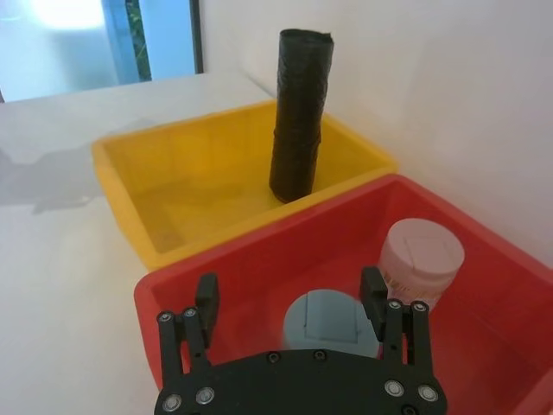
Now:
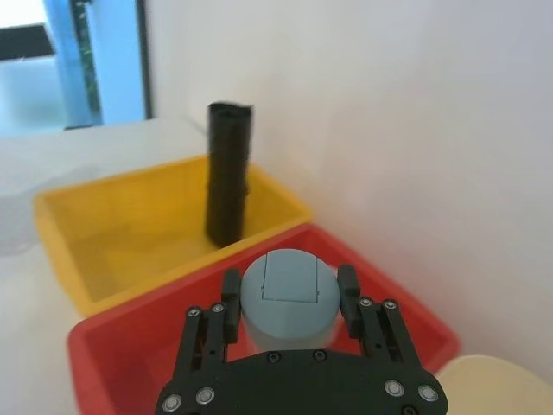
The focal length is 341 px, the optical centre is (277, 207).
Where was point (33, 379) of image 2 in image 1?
[102, 332]
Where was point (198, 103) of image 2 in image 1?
[253, 52]
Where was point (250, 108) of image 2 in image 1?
[329, 35]
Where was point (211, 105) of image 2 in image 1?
[283, 32]
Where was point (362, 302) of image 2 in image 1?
on the gripper
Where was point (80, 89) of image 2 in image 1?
[130, 55]
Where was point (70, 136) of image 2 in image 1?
[124, 90]
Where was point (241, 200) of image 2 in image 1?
[314, 147]
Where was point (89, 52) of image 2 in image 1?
[137, 18]
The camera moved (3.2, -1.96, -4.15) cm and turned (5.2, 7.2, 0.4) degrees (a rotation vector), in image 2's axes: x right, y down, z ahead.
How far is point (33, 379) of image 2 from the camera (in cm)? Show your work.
Same point in image 1: (102, 332)
Lens distortion: small
Corrected for the turn = (102, 332) rotated by (-5.2, -7.2, -0.4) degrees = (36, 382)
Parallax in x = 36 - 33 = 3 px, too small to triangulate
Depth ~ 26.5 cm
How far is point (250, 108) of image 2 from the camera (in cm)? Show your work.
Same point in image 1: (329, 35)
Lens distortion: small
Corrected for the turn = (329, 35) rotated by (-5.2, -7.2, -0.4) degrees = (284, 74)
Parallax in x = 284 - 250 = 34 px
Pixels from centre = 284 - 277 = 7 px
Depth = (focal length * move right - pixels from centre * move ahead) / parallax = (341 * 3.2 - 7 * (-4.15)) / 34 = (1091.2 - (-29.05)) / 34 = 1120.25 / 34 = 32.9 cm
